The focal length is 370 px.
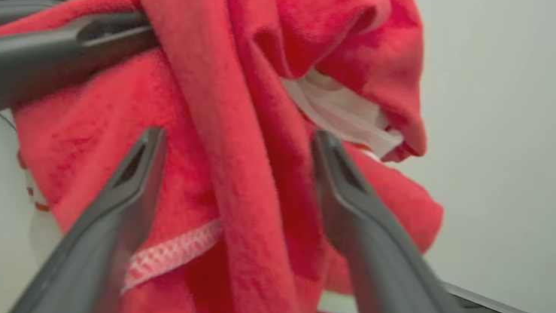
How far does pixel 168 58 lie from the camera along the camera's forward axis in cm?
9.0

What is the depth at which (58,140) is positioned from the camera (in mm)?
83

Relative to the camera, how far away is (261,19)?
0.241 ft

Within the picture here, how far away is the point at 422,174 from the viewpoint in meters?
0.632

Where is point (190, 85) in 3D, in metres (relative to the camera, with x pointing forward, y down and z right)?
(0.081, -0.016, -0.020)

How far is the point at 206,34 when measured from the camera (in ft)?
0.247

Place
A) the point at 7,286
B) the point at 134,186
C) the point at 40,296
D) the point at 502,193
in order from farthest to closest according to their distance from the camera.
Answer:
the point at 7,286 > the point at 502,193 > the point at 134,186 > the point at 40,296

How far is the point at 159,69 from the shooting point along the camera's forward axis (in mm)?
89

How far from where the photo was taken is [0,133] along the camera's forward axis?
1169mm

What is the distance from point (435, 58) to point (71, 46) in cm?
55.4

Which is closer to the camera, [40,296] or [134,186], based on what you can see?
[40,296]

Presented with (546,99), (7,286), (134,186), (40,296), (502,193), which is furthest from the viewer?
(7,286)

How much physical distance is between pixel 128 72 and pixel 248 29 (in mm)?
35

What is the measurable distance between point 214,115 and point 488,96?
22.27 inches

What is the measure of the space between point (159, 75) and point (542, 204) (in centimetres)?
64.8

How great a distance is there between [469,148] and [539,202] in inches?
4.87

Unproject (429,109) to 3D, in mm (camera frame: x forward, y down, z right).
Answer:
(575, -72, 229)

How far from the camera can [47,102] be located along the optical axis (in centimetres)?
8.5

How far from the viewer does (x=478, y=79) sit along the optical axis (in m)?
0.537

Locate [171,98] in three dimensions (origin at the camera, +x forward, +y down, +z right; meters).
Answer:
(0.089, -0.014, -0.027)

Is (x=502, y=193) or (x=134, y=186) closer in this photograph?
(x=134, y=186)

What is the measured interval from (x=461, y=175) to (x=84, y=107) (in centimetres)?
62.4

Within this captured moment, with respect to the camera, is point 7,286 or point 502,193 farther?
point 7,286
